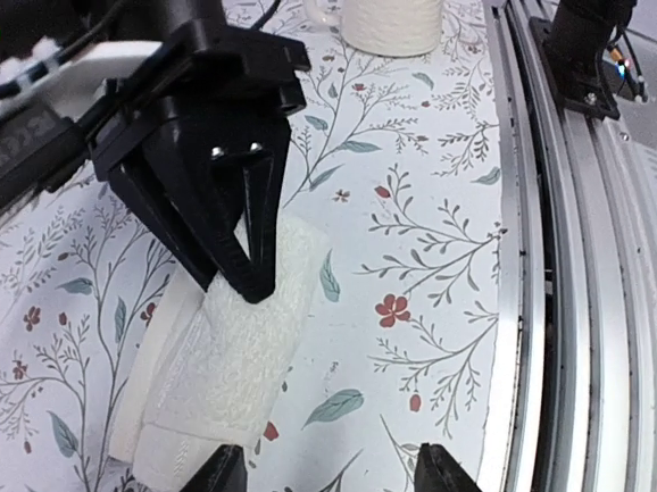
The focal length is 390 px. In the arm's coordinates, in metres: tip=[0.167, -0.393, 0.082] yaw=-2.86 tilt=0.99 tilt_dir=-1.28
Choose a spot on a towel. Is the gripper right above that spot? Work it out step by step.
Towel: at (231, 364)
Where the gripper would land: (334, 469)
Gap right in the image ~ -0.038 m
Gap up in the image ~ 0.037 m
Image right, in the arm's axes = (cos(yaw), sin(yaw)) = (cos(-2.86), sin(-2.86)) = (-0.961, -0.278)
Image up, in the arm's axes = (-sin(yaw), cos(yaw)) = (0.278, -0.961)
Move = gap right * image right + gap up * image up = -0.038 * (-0.961, -0.278) + 0.037 * (0.278, -0.961) = (0.047, -0.025) m
New position = tip + move = (0.167, -0.393) + (0.047, -0.025) = (0.214, -0.418) m
Distance to move = sqrt(0.047**2 + (-0.025)**2) = 0.053 m
Lined up (within 0.02 m)? 0.053 >= 0.02, so no
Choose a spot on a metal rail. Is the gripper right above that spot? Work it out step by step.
Metal rail: at (572, 284)
Where the gripper would land: (334, 469)
Gap right in the image ~ 0.144 m
Gap up in the image ~ 0.091 m
Image right, in the arm's axes = (cos(yaw), sin(yaw)) = (cos(-2.86), sin(-2.86)) = (-0.961, -0.278)
Image up, in the arm's axes = (-sin(yaw), cos(yaw)) = (0.278, -0.961)
Move = gap right * image right + gap up * image up = 0.144 * (-0.961, -0.278) + 0.091 * (0.278, -0.961) = (-0.113, -0.127) m
New position = tip + move = (0.167, -0.393) + (-0.113, -0.127) = (0.054, -0.520) m
Distance to move = sqrt((-0.113)**2 + (-0.127)**2) = 0.170 m
Lined up (within 0.02 m)? 0.170 >= 0.02, so no
